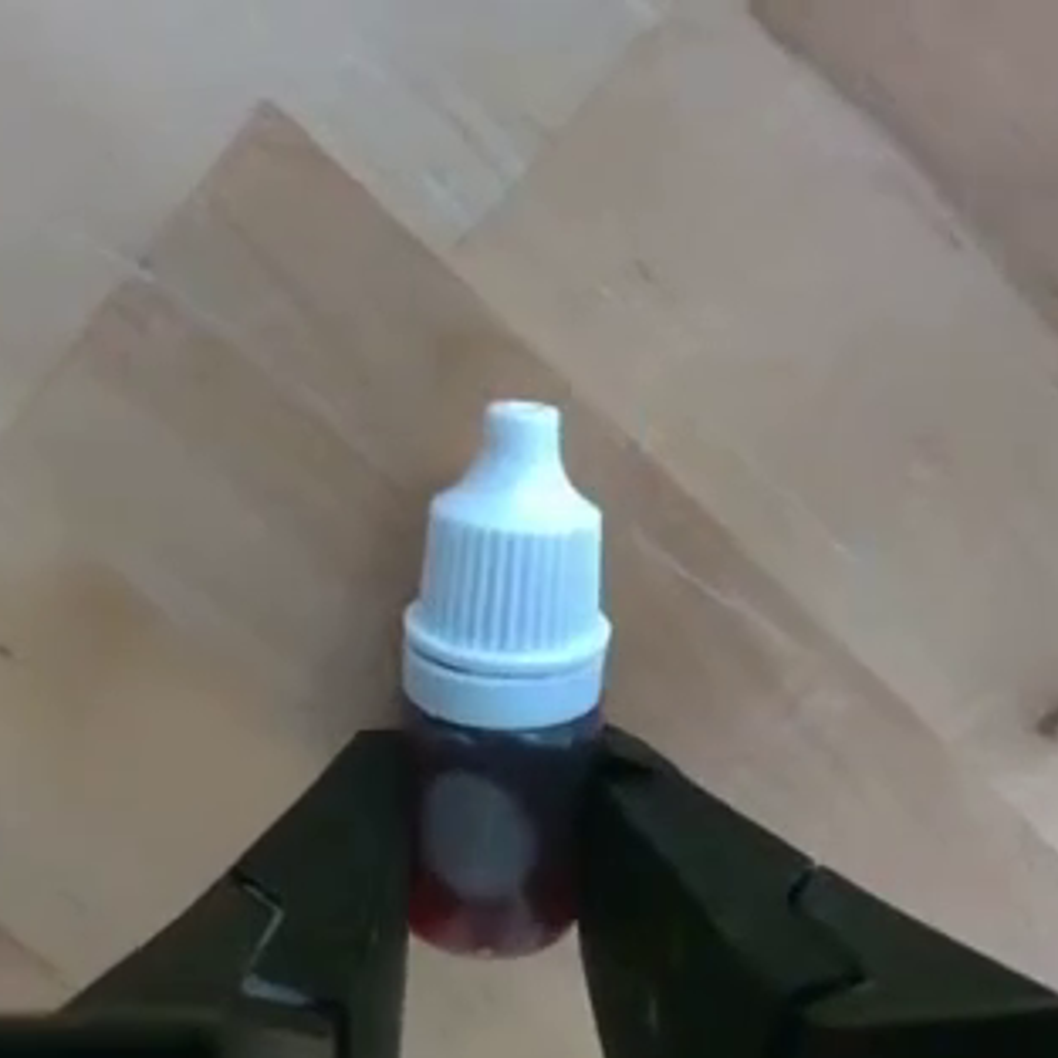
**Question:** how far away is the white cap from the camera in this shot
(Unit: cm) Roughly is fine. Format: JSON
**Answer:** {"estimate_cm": 9}

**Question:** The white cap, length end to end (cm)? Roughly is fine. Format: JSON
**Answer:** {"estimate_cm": 3}

